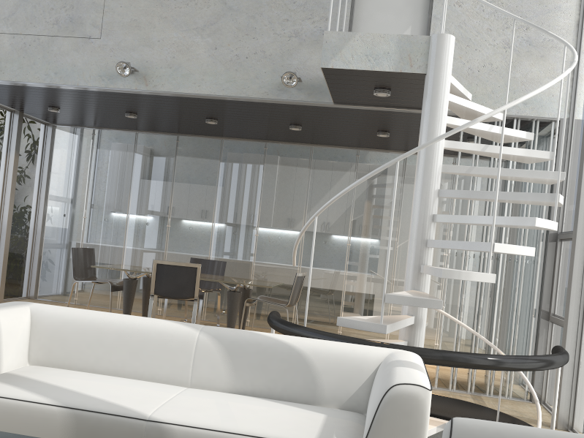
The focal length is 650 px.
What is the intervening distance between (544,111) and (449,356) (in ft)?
10.7

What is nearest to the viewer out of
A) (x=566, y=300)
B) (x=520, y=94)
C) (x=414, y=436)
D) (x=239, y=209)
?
(x=414, y=436)

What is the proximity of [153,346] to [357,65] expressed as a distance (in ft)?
9.20

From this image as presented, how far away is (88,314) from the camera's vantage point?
3924 millimetres

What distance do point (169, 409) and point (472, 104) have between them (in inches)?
145

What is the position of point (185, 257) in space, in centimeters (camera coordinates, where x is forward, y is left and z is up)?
(950, 157, -57)

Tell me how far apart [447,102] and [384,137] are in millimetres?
3053

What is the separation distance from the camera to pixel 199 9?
6.77 metres

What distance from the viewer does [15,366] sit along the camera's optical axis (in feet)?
12.2

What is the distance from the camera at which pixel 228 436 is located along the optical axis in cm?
297

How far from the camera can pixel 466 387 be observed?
6292mm

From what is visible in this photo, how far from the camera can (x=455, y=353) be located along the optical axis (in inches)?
157

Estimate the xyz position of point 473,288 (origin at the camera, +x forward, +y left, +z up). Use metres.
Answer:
(6.44, -1.80, -0.69)

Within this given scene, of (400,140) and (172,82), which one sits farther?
(400,140)

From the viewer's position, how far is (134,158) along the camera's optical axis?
9728mm

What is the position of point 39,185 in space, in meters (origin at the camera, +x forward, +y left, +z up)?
(9.87, 3.87, 0.51)

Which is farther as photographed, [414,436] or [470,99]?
[470,99]

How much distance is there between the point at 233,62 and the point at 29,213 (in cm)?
474

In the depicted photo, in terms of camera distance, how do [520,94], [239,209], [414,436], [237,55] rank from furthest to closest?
[239,209] > [237,55] > [520,94] > [414,436]

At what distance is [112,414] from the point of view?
121 inches

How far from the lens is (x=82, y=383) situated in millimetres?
3466

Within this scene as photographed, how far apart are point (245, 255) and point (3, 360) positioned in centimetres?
585

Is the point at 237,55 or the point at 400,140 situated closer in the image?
the point at 237,55
